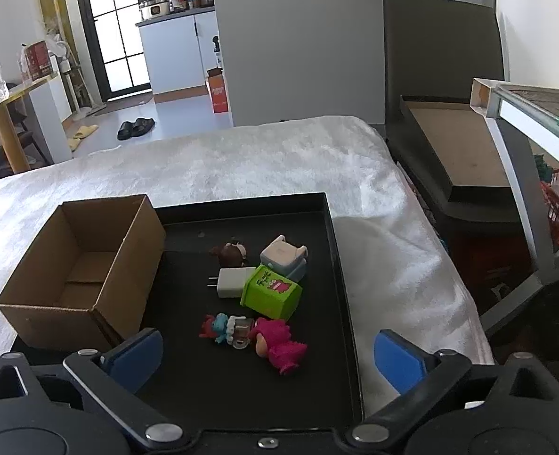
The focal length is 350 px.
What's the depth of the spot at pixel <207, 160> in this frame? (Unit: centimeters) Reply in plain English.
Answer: From the viewpoint of this photo, the spot at pixel <207, 160> is 70.0 centimeters away.
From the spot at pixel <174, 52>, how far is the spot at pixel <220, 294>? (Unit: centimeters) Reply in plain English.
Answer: The 3D distance between the spot at pixel <174, 52> and the spot at pixel <220, 294> comes to 262.4 centimeters.
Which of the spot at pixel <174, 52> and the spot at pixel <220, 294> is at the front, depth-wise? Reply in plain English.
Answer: Of the spot at pixel <174, 52> and the spot at pixel <220, 294>, nearest the camera position is the spot at pixel <220, 294>.
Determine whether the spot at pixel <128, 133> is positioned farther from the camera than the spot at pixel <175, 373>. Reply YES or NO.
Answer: YES
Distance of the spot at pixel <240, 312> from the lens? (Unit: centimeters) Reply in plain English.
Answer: In this image, the depth of the spot at pixel <240, 312> is roughly 37.3 centimeters.
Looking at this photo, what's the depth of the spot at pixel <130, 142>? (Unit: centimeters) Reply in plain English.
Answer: In this image, the depth of the spot at pixel <130, 142> is roughly 200.9 centimeters.
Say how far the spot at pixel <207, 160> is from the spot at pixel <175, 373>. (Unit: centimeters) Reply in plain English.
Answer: Straight-line distance, the spot at pixel <207, 160> to the spot at pixel <175, 373>: 47.9 centimeters.
